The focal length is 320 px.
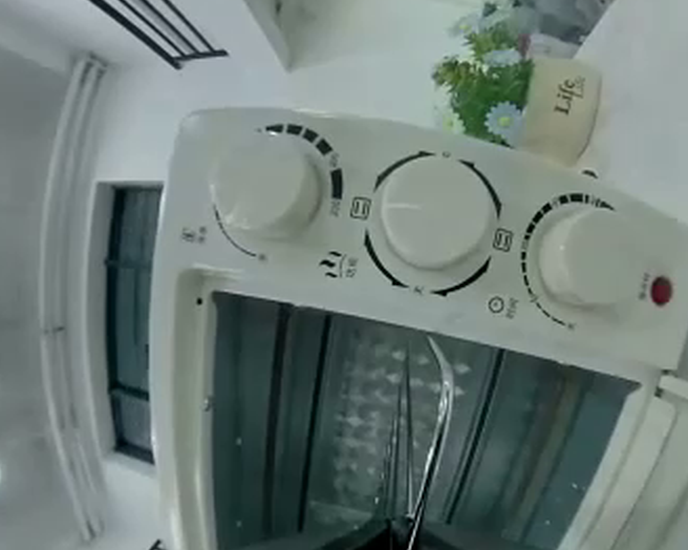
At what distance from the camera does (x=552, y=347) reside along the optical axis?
0.358 ft

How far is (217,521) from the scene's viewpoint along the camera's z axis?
151 millimetres

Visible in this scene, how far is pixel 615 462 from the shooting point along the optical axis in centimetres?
10.2

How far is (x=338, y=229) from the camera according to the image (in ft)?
0.405

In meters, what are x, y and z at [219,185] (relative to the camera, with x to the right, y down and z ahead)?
(-0.045, -0.033, 0.117)

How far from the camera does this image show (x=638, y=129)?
0.196 meters

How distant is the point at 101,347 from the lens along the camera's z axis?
3.544 m

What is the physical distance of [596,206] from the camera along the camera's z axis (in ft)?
0.348

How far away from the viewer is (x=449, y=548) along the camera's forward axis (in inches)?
2.40

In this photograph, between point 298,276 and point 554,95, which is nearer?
point 298,276

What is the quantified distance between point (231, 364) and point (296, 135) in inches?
4.50

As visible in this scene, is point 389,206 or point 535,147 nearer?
point 389,206

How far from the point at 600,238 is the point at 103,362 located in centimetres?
479.6

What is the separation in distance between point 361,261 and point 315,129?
0.055 m

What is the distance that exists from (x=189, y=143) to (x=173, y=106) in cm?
379.5

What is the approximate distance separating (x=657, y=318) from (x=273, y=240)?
0.163 m

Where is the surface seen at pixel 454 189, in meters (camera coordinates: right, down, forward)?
(0.035, -0.029, 0.105)

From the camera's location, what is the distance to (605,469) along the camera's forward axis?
106 millimetres

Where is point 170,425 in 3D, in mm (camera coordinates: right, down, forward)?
(-88, 68, 138)

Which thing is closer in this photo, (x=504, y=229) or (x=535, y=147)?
(x=504, y=229)

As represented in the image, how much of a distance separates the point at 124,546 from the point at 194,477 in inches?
214.98
